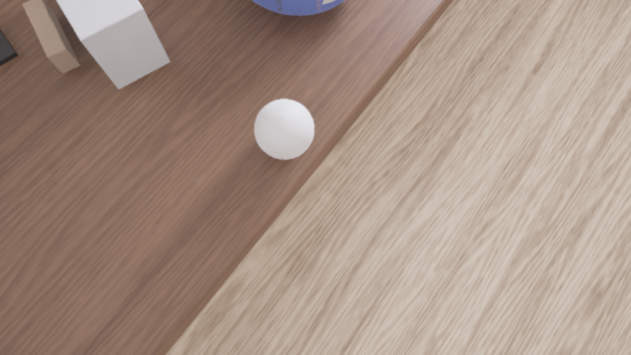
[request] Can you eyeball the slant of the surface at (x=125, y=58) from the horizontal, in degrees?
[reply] 90
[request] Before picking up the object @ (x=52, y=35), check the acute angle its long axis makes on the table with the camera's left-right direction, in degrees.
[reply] 59
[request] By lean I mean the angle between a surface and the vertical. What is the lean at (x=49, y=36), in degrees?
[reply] 90
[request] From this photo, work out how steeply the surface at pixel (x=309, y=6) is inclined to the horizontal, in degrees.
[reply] 81
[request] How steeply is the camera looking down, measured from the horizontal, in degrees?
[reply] 71
